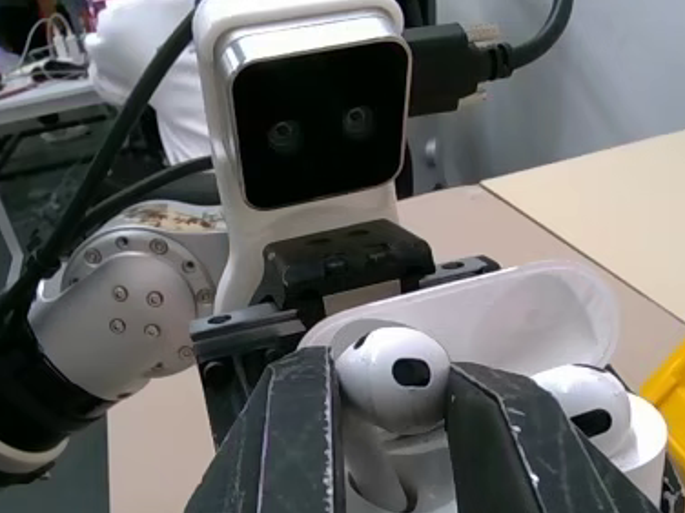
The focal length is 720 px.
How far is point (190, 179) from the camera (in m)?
0.254
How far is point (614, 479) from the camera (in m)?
0.069
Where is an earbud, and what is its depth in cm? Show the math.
Position in the image: (592, 397)
Endpoints: (563, 365), (627, 435)
Apparent span = sqrt((627 - 563)^2 + (435 - 365)^2) = 95 px
Physical span: about 1.5 cm
Distance from the camera = focal length * physical span / apparent span = 720 * 1.5 / 95 = 11.4 cm
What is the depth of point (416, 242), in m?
0.171
